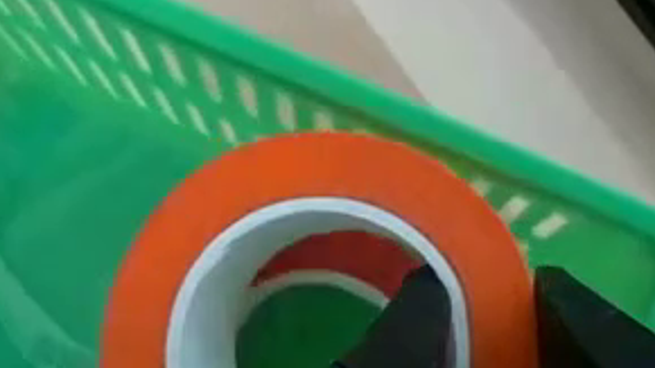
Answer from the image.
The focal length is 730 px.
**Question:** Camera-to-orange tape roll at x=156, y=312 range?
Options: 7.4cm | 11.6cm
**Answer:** 11.6cm

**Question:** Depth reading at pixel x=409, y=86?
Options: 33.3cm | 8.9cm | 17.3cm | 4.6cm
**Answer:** 17.3cm

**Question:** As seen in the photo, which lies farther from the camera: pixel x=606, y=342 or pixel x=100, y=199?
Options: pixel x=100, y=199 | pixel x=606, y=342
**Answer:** pixel x=100, y=199

